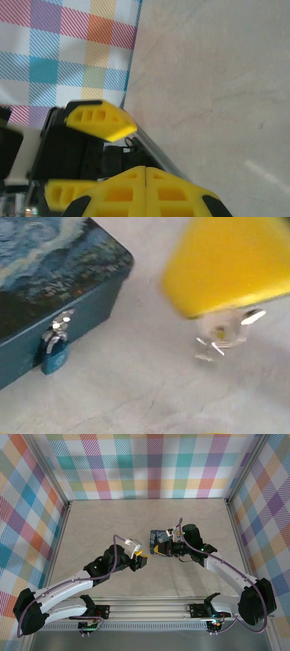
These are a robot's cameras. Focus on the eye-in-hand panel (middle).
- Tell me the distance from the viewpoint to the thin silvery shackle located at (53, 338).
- 11.6 inches
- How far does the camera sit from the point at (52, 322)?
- 10.8 inches
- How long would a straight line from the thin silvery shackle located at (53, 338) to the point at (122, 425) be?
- 3.5 inches
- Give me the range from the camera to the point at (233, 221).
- 4.0 inches
